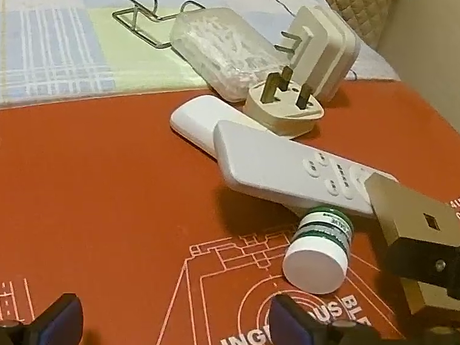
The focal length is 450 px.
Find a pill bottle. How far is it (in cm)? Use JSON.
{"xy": [315, 260], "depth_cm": 20.5}
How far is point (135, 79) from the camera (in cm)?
31.9
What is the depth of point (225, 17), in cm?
35.0
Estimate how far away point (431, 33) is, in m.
0.828
